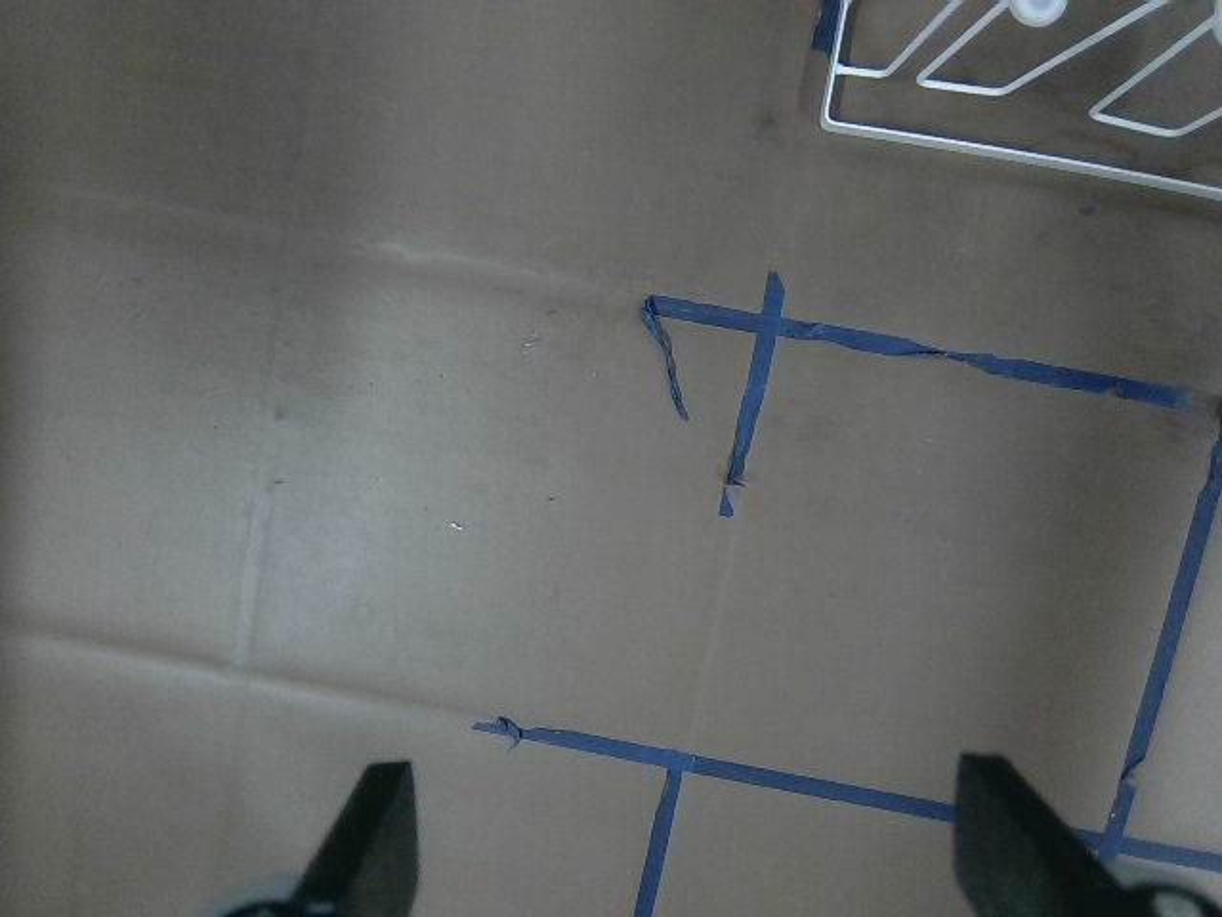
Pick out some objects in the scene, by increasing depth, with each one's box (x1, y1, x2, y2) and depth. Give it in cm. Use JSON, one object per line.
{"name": "blue tape", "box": [720, 271, 785, 518], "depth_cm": 45.1}
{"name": "blue tape", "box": [634, 770, 684, 917], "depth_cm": 49.2}

